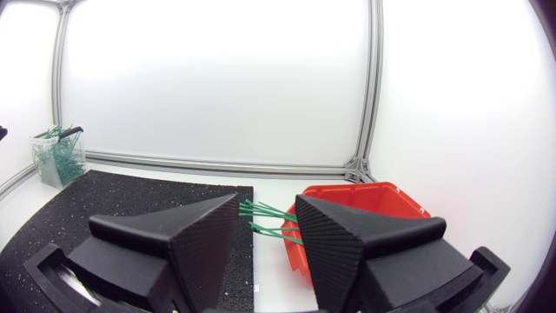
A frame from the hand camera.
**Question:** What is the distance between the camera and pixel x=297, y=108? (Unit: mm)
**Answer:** Roughly 615 millimetres.

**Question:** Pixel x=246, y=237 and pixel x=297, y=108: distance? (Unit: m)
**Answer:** Approximately 0.42 metres.

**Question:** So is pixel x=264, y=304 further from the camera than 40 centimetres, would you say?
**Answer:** no

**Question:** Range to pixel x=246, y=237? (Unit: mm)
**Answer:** It's 349 millimetres away.

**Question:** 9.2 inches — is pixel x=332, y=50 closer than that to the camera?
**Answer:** no

